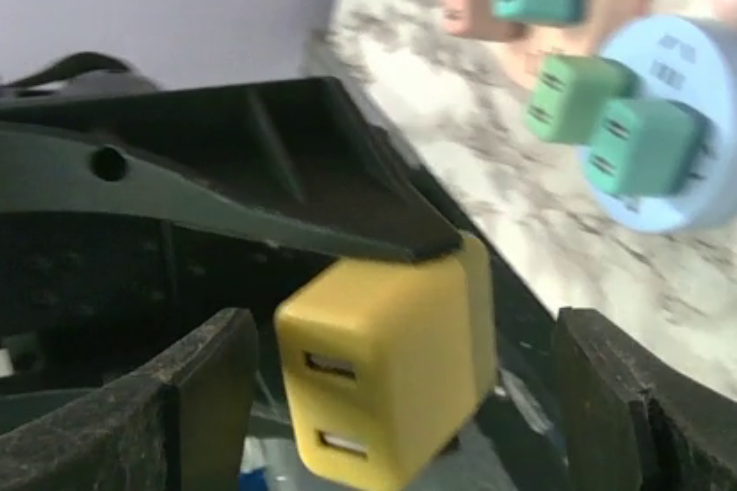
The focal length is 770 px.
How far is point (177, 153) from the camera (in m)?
0.193
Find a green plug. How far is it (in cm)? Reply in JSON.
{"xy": [581, 82], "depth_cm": 36.9}
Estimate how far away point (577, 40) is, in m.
0.427
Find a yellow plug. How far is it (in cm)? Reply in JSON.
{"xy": [383, 326], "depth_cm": 13.9}
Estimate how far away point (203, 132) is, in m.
0.195
